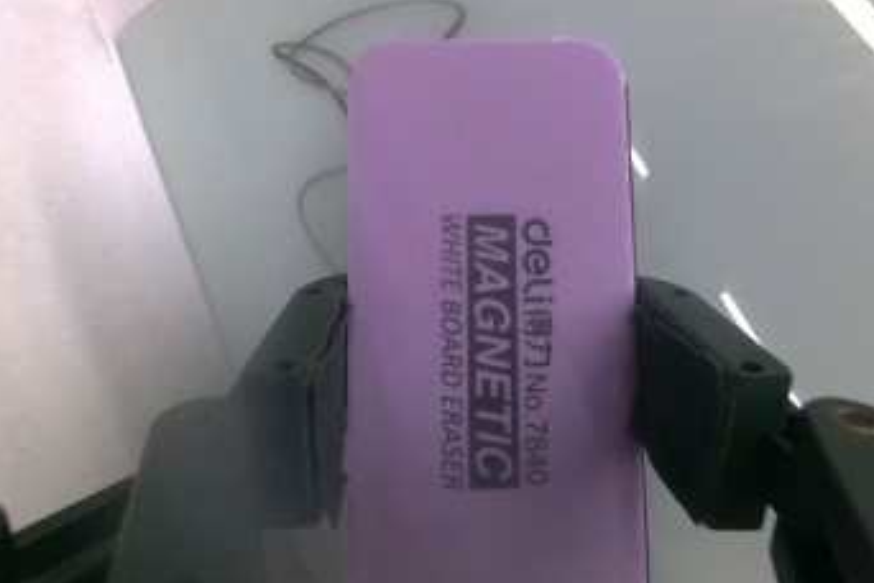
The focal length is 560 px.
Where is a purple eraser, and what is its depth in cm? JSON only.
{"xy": [494, 458], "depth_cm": 7.8}
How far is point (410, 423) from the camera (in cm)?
7.9
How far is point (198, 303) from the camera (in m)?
0.148
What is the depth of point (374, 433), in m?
0.080
